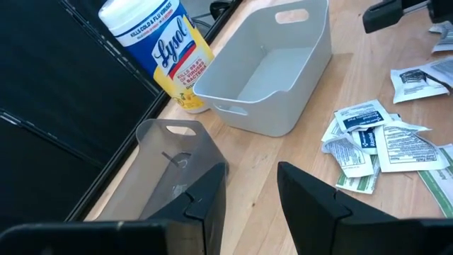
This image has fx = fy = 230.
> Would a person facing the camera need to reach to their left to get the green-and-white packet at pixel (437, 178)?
yes
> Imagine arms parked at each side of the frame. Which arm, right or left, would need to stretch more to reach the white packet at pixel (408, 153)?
left
